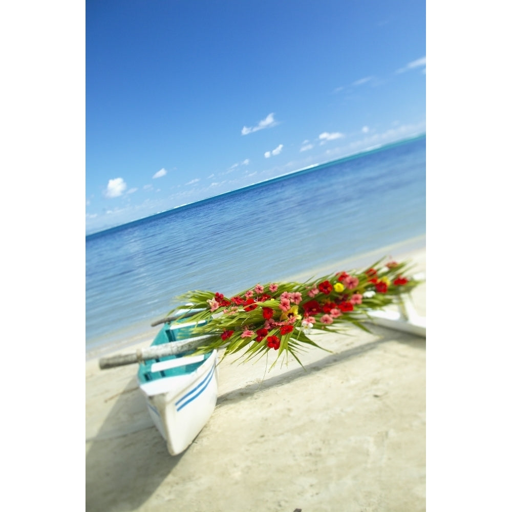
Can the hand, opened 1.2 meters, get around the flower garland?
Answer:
yep
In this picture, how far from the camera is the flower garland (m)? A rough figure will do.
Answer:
4.4 meters
